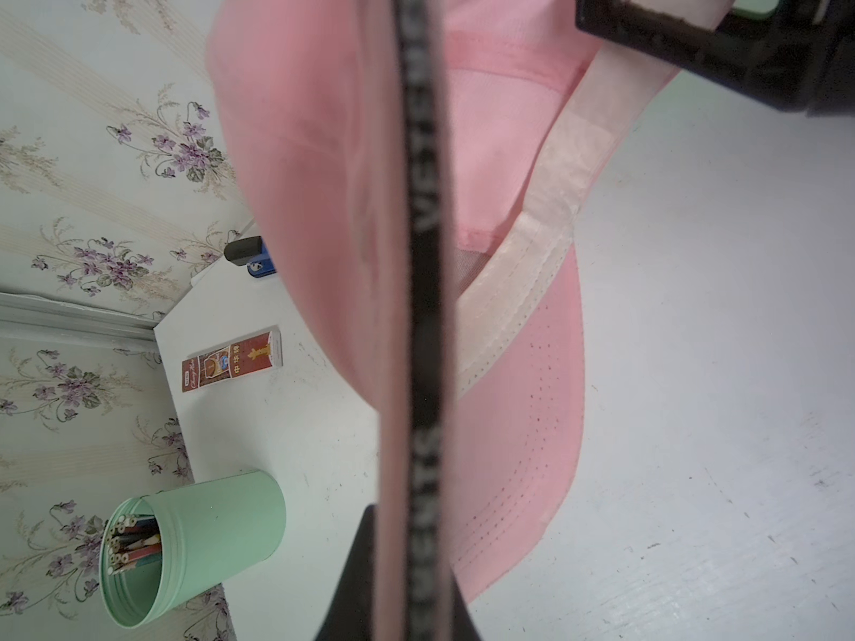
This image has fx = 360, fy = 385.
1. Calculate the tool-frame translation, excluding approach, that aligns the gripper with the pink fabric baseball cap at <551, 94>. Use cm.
right: 7 cm / up: 10 cm
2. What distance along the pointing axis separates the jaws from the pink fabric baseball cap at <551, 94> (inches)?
5 in
